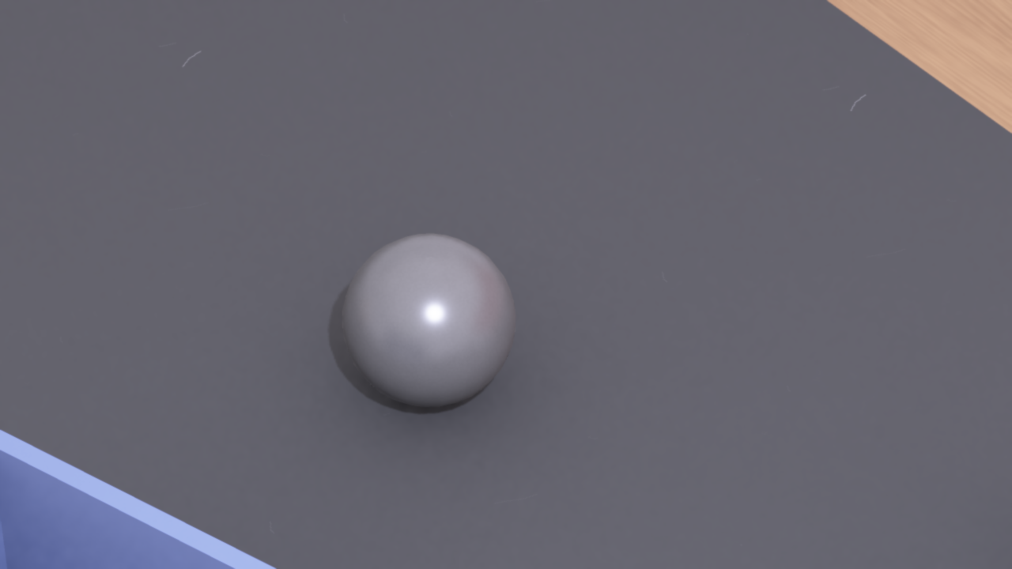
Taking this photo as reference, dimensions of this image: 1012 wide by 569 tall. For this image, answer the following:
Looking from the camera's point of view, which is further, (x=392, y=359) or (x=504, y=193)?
(x=504, y=193)

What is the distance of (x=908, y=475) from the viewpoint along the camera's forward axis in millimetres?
1034

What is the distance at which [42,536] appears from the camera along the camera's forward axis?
0.940 meters

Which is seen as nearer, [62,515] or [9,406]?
[62,515]

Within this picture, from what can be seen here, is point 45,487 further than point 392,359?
No

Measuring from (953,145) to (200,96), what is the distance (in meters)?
0.273

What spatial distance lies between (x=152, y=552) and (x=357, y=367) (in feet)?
0.458

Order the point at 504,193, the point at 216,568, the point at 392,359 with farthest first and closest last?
the point at 504,193 → the point at 392,359 → the point at 216,568

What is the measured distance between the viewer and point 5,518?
3.100ft

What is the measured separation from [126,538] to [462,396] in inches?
5.95

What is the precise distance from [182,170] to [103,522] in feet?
0.760

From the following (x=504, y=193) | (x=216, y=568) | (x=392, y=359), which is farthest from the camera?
(x=504, y=193)

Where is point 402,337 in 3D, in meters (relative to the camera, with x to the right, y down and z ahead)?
(-0.033, 0.017, 1.008)

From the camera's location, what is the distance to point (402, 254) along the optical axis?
101.8 centimetres

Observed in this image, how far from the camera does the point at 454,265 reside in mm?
1015

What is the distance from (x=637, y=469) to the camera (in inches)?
40.62

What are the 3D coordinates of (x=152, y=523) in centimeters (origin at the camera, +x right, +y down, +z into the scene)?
(-10.1, 6.8, 90.3)

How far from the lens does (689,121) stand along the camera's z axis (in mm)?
1146

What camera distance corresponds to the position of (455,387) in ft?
3.344

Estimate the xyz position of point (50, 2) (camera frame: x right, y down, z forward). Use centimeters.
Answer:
(-16.9, -10.5, 117.9)

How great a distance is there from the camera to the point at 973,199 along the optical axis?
1123mm

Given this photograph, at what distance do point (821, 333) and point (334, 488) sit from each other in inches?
7.02

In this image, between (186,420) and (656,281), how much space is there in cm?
17.1
